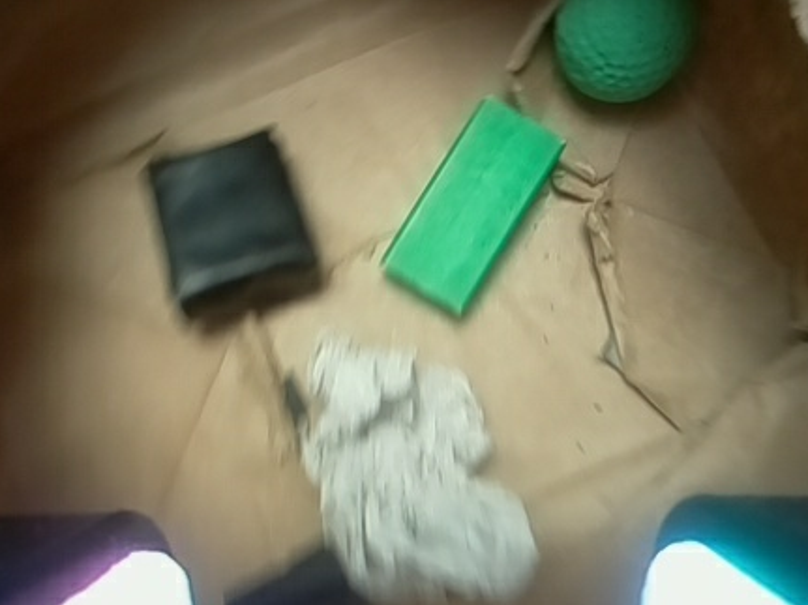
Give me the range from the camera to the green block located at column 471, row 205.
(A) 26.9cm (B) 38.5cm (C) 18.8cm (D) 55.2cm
(C) 18.8cm
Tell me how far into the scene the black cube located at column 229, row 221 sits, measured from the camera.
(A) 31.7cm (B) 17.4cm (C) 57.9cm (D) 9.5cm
(B) 17.4cm
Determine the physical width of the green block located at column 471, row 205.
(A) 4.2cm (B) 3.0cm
(B) 3.0cm
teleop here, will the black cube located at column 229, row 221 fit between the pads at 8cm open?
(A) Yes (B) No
(A) Yes
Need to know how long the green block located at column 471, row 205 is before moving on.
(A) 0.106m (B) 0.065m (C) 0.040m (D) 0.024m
(B) 0.065m
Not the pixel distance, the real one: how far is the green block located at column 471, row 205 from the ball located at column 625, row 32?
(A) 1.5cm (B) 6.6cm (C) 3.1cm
(B) 6.6cm
